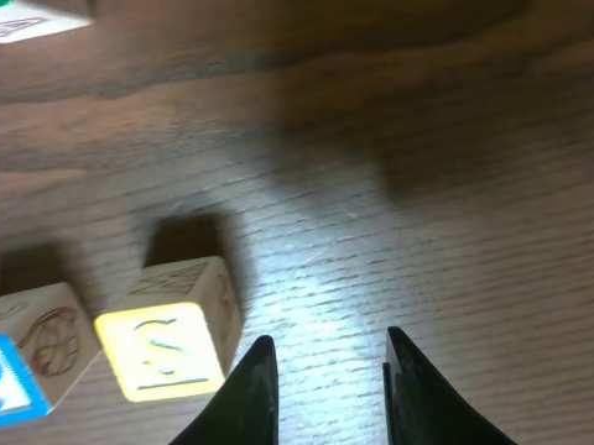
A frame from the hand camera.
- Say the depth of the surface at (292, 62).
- approximately 11.5 cm
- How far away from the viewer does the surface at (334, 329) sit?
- approximately 14.3 cm
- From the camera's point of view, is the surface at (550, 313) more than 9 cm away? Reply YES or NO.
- YES
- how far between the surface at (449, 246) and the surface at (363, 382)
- approximately 6.1 cm
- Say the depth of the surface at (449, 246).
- approximately 13.0 cm
